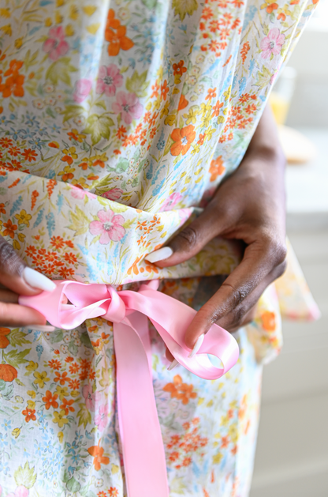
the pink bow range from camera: 0.414 m
